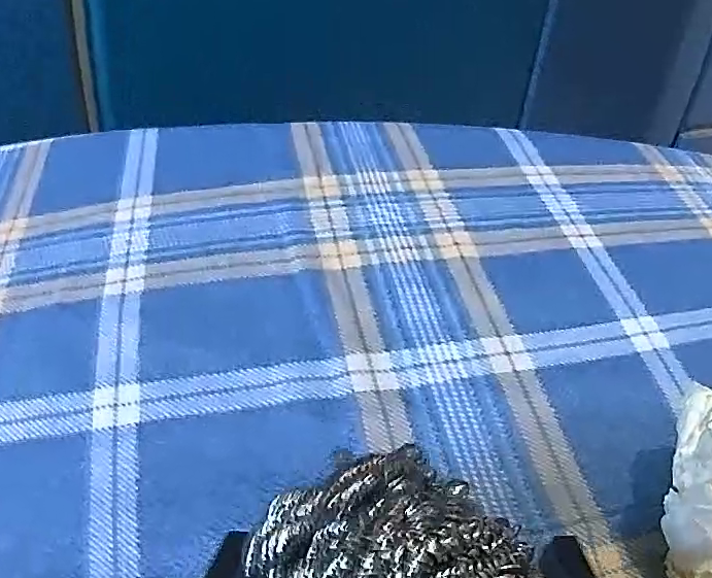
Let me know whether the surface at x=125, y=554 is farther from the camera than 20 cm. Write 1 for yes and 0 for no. 0
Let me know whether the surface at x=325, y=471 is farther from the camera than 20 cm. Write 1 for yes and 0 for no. 0
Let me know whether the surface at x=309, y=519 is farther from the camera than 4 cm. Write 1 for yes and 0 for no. 1
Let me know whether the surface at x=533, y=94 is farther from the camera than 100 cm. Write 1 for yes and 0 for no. 0
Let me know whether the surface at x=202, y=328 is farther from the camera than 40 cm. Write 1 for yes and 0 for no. 0
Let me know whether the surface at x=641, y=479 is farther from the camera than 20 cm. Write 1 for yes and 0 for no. 0
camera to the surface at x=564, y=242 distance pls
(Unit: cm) 20.9 cm
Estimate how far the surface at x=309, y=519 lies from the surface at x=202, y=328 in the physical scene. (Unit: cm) 9.1 cm
